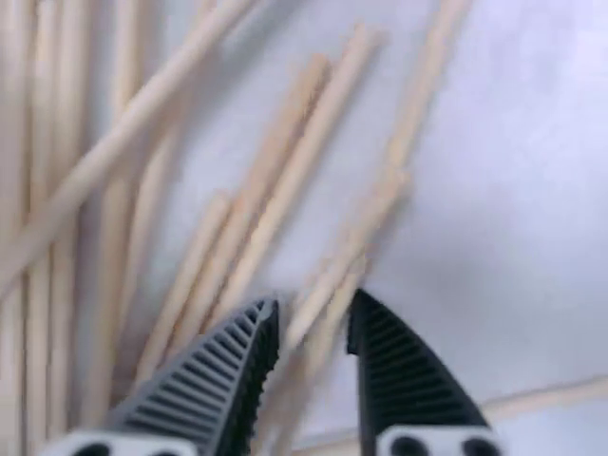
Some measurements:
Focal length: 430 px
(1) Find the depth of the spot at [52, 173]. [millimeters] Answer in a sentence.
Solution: Relative to the camera, the spot at [52, 173] sits at a depth of 107mm.
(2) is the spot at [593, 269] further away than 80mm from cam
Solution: yes
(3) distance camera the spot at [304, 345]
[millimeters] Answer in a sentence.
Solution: The picture puts the spot at [304, 345] at a depth of 132mm.
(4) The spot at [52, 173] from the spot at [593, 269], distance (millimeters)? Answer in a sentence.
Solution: distance from the spot at [52, 173] to the spot at [593, 269] is roughly 148mm
